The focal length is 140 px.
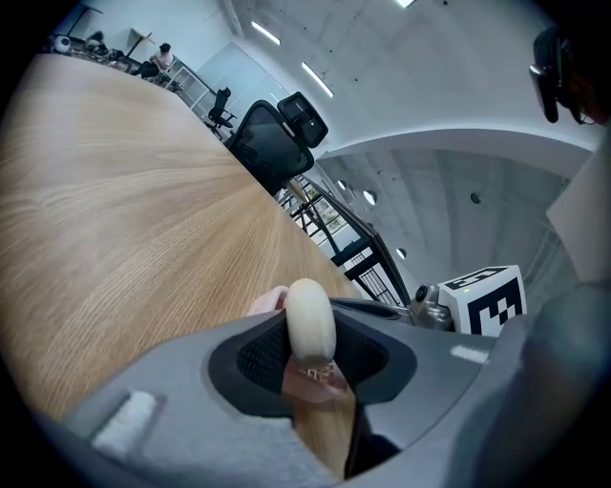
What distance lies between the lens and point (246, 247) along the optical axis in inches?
7.50

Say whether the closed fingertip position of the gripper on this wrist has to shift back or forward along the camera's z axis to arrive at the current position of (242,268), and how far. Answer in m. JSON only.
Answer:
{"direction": "forward", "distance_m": 0.048}

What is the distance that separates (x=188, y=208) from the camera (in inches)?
5.34

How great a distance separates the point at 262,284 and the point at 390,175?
5.612m

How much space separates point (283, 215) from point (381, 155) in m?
5.149

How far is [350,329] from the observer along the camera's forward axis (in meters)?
0.072

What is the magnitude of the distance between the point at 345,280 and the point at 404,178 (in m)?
4.859

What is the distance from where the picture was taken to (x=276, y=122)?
655 millimetres

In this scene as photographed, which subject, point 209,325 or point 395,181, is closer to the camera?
point 209,325

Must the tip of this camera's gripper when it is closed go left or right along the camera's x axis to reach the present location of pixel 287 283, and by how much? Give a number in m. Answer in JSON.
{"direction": "left", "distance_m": 0.038}

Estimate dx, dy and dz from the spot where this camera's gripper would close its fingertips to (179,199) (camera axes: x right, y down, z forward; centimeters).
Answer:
(-15.2, -10.0, 1.8)

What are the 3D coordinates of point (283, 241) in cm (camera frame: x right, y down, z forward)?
(-5.2, 0.1, 31.0)

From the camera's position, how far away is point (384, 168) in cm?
436.5

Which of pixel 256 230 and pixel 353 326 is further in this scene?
pixel 256 230

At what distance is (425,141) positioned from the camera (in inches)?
40.39

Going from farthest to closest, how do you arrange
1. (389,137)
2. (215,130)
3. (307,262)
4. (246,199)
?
(215,130) → (389,137) → (307,262) → (246,199)

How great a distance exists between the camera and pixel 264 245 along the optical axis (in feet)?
0.774

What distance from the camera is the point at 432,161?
7.977ft

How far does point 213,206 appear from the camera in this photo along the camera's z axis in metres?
0.178

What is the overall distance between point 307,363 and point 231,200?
0.828 feet

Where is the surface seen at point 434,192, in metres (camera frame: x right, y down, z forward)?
(3.419, -1.318, 3.000)

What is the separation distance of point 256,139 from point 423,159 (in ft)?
12.922

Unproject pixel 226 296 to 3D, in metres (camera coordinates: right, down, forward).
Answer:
(-0.073, 0.051, 0.117)

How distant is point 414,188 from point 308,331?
515.5 centimetres

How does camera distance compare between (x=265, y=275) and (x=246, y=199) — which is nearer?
(x=265, y=275)

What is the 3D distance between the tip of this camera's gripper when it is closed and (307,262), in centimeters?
24.6

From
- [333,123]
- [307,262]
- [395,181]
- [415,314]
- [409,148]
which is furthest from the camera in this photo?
[395,181]
